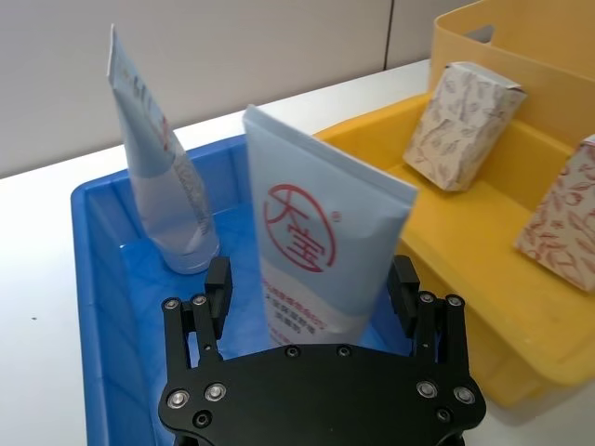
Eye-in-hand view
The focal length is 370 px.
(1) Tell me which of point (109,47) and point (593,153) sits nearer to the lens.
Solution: point (593,153)
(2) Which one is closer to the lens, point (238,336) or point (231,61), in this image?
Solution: point (238,336)
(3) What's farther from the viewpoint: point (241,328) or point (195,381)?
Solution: point (241,328)
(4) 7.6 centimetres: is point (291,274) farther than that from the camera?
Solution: yes
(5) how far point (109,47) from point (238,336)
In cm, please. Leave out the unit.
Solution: 28.6
